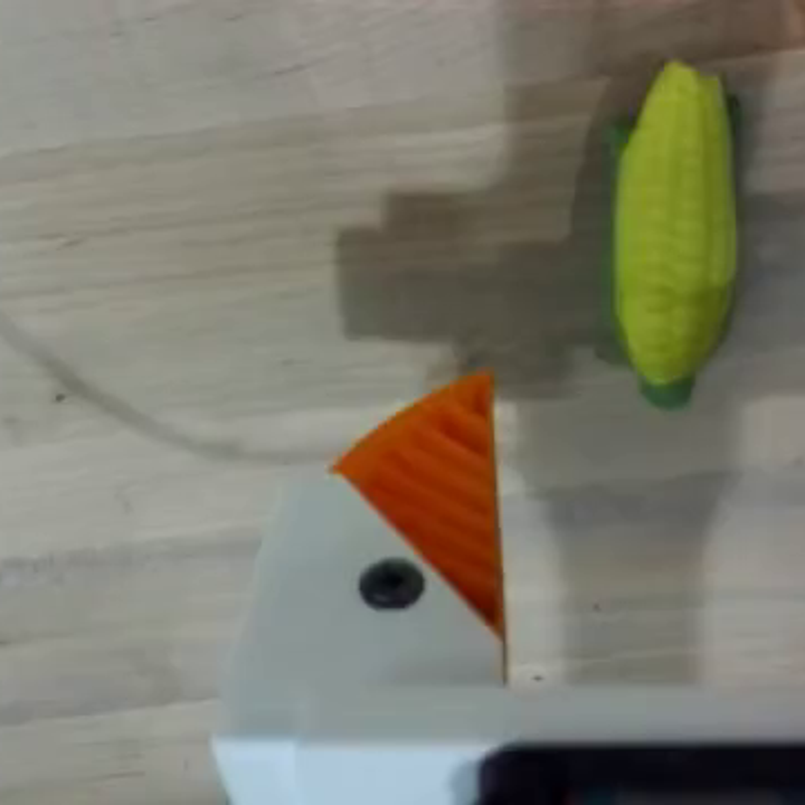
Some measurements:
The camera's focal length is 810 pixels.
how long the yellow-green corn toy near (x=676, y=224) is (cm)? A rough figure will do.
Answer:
About 9 centimetres.
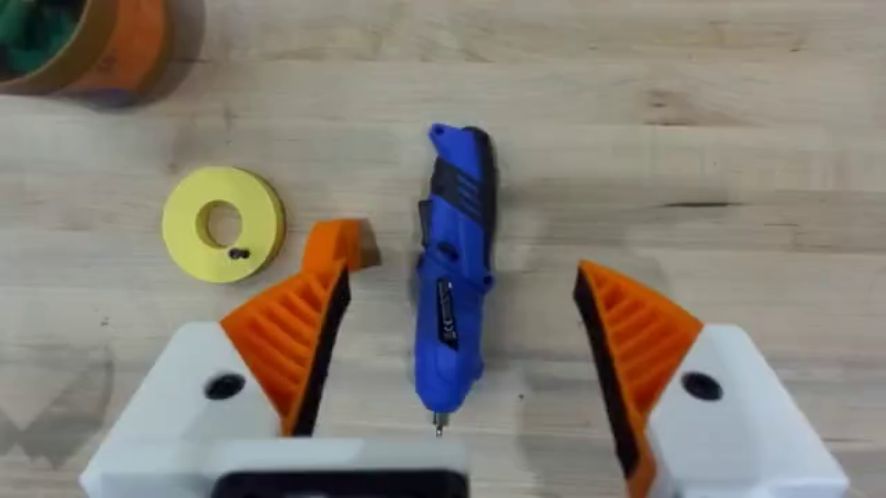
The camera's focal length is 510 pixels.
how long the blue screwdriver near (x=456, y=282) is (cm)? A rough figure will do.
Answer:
About 21 centimetres.
